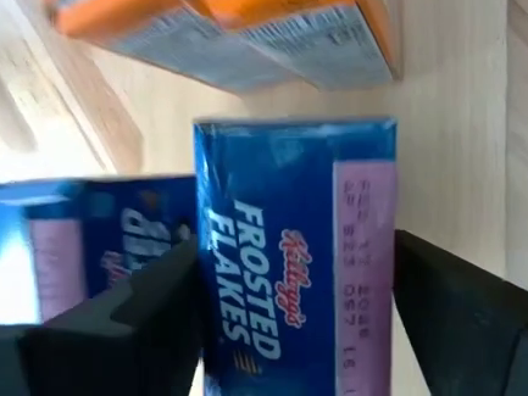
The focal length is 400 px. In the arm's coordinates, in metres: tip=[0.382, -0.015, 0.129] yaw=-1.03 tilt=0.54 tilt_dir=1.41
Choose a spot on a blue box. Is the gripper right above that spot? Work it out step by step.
Blue box: at (293, 250)
Spot straight below the gripper: (307, 248)
Error right in the picture ≈ 0.008 m (measured parallel to the ground, though from here the point appears left of the landing spot)
Error up in the picture ≈ 0.006 m
Picture right, in the arm's axes = (cos(yaw), sin(yaw)) = (cos(-1.03), sin(-1.03)) = (0.515, -0.857)
Picture up, in the arm's axes = (-sin(yaw), cos(yaw)) = (0.857, 0.515)
Move = error right × picture right + error up × picture up = 0.008 × (0.515, -0.857) + 0.006 × (0.857, 0.515) = (0.009, -0.004) m
New position = tip + move = (0.382, -0.015) + (0.009, -0.004) = (0.391, -0.019) m
Distance to move = √(0.009² + (-0.004)²) = 0.010 m
Lined up (within 0.02 m)? 0.010 < 0.02, so yes
